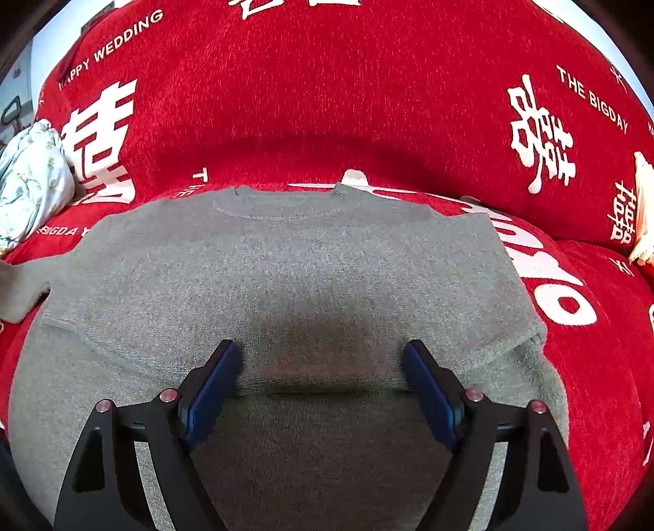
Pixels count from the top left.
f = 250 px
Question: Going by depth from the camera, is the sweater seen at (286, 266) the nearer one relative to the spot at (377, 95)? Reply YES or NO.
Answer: YES.

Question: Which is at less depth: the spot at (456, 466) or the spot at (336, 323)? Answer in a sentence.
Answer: Of the spot at (456, 466) and the spot at (336, 323), the camera is closer to the spot at (456, 466).

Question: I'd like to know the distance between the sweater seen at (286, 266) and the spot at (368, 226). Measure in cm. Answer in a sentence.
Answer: The Euclidean distance from the sweater seen at (286, 266) to the spot at (368, 226) measures 8.1 centimeters.

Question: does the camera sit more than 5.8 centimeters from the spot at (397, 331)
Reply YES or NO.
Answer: YES.

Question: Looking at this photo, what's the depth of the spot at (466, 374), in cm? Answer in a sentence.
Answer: The range from the camera to the spot at (466, 374) is 10.9 centimeters.

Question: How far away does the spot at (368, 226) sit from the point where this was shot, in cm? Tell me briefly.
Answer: The depth at the spot at (368, 226) is 20.4 centimeters.

